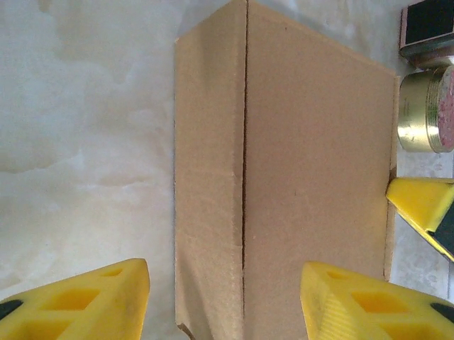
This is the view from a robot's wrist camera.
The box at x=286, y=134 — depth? ~5.0 in
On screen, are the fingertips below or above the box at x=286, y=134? Below
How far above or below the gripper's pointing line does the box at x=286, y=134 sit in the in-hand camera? Up by 1.3 in
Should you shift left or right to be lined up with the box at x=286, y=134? Right
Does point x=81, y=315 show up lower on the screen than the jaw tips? Yes
